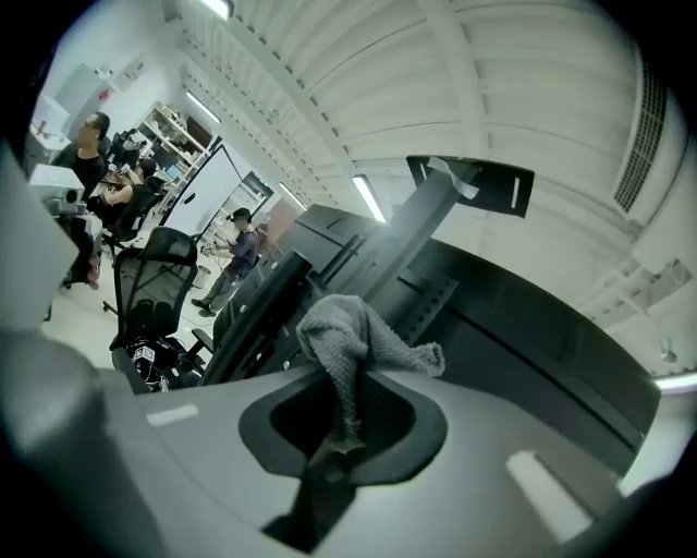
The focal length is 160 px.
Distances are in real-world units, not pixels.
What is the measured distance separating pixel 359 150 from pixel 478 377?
239.9 cm

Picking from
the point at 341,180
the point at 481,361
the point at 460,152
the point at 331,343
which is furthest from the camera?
the point at 341,180

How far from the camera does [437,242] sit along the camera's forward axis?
31.5 centimetres

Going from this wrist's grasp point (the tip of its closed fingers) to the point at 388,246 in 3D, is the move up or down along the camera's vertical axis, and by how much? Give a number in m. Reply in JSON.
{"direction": "up", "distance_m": 0.097}

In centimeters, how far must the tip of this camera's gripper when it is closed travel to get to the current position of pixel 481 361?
19.7

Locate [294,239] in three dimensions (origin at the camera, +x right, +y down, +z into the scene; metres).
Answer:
(-0.205, -0.150, 0.581)

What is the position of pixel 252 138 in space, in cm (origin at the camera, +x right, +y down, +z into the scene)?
(-257.3, -370.6, 315.6)

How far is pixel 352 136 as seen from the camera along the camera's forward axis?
1621mm

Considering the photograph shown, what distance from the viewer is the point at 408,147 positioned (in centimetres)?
131.0

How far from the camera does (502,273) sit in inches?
8.56

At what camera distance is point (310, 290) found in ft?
0.861

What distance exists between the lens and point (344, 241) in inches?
16.81

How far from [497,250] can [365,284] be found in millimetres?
2098

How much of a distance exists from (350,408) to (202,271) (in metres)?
3.056

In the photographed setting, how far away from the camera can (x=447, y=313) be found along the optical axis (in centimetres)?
22.4

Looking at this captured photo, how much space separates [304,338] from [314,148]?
3.182 metres

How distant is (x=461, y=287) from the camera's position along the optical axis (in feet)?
0.773

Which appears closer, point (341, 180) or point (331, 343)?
point (331, 343)

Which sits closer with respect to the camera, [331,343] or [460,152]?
[331,343]

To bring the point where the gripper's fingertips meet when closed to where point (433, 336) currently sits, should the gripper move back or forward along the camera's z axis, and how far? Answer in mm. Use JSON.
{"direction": "forward", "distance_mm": 109}

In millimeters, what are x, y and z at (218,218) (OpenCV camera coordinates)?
(-3462, -1614, 3508)

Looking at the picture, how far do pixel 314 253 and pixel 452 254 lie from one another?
0.350 meters

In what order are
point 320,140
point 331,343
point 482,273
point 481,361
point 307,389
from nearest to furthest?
point 307,389
point 331,343
point 481,361
point 482,273
point 320,140

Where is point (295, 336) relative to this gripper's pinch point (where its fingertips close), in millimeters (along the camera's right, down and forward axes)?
(-73, 30, 124)

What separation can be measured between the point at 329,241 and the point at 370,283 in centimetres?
29.6

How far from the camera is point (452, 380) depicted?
0.570 ft
